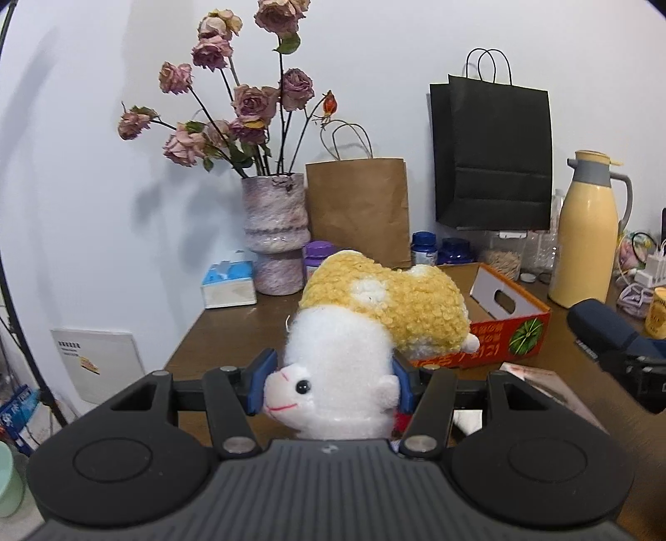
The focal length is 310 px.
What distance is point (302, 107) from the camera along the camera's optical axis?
452 mm

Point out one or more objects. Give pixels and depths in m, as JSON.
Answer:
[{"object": "plush toy", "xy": [375, 321], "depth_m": 0.139}, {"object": "tissue box", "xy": [228, 285], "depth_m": 0.556}]

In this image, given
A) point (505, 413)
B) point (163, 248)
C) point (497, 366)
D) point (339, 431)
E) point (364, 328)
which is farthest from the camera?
point (163, 248)

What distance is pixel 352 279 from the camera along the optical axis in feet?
0.487

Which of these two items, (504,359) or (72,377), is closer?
(504,359)

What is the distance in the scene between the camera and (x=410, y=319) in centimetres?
14.6

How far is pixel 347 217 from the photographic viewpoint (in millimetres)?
610

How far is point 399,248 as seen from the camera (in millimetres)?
626

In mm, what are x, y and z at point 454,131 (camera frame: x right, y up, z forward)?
(239, 282, 523)

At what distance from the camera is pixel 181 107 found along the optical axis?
0.581 meters

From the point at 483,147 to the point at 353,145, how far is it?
0.276m

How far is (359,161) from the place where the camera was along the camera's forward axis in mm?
574

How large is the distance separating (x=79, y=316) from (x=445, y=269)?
41.05 inches

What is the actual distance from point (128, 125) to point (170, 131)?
19.0 centimetres

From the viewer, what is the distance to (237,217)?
2.210 ft

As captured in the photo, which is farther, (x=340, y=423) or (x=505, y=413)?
(x=340, y=423)

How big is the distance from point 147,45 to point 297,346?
2.780 feet

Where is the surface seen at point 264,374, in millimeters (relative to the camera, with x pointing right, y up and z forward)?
(-26, -38, 116)
